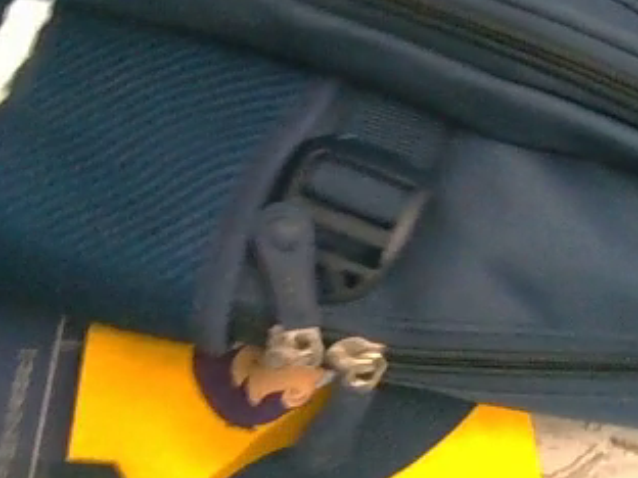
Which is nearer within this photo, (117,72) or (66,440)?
(117,72)

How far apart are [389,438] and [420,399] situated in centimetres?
1.4

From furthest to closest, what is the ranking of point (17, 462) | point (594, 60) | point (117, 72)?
point (17, 462)
point (117, 72)
point (594, 60)

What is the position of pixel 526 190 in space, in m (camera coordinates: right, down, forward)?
(0.051, -0.012, 0.195)

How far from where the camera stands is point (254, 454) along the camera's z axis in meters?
0.240

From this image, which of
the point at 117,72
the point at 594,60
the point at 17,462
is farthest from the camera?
the point at 17,462

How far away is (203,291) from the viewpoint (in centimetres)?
19.4

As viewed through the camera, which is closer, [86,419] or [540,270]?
[540,270]

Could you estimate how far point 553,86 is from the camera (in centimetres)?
18.2

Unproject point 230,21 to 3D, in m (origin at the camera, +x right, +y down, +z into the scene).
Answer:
(-0.021, -0.052, 0.193)

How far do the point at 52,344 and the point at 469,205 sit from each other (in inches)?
5.53

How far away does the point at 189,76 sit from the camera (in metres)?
0.197

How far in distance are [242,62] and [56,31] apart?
0.048m

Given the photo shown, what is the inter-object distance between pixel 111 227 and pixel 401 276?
70 millimetres

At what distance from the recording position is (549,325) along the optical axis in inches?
7.75

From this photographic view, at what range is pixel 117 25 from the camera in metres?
0.202

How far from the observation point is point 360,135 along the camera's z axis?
200 mm

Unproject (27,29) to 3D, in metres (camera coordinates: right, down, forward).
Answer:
(-0.073, -0.053, 0.204)

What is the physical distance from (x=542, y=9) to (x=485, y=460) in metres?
0.142

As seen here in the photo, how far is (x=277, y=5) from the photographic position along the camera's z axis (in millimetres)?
186

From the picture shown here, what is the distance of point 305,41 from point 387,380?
8.7cm

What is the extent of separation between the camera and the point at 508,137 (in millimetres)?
194
